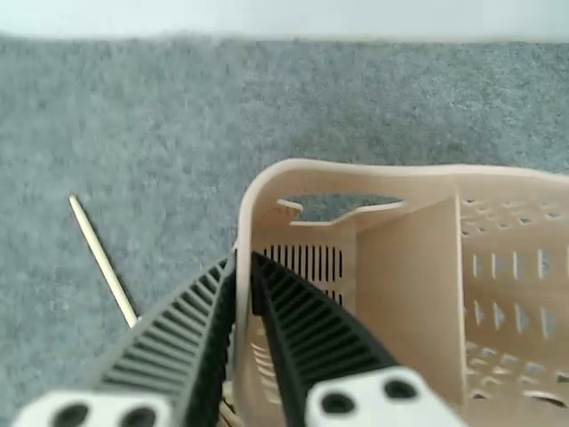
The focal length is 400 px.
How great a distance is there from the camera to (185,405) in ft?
0.26

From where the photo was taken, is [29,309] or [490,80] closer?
[29,309]

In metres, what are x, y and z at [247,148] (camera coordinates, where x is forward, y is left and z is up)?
(0.300, 0.028, 0.051)

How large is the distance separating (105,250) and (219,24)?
0.19 meters

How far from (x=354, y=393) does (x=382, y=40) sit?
333 millimetres

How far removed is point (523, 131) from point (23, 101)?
1.264 feet

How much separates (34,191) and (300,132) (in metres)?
0.19

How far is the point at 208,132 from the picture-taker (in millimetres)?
300

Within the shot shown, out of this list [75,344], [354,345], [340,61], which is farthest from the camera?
[340,61]

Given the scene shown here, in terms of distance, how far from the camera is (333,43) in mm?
333

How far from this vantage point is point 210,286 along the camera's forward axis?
0.389 feet

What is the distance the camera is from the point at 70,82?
29.7 cm

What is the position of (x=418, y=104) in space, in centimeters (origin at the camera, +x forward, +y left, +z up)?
(32.6, -10.8, 9.0)

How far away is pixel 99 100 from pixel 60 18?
0.237 ft

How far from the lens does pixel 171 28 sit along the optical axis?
1.035 feet

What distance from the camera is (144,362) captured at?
90 mm

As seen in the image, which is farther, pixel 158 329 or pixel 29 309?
pixel 29 309

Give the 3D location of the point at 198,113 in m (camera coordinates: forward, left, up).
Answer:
(0.304, 0.065, 0.077)

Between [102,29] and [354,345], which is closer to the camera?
[354,345]

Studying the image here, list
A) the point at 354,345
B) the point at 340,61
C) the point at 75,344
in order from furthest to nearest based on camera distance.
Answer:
1. the point at 340,61
2. the point at 75,344
3. the point at 354,345

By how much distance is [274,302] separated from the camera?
0.362 ft

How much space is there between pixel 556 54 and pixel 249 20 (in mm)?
276

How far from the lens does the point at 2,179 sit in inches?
10.69
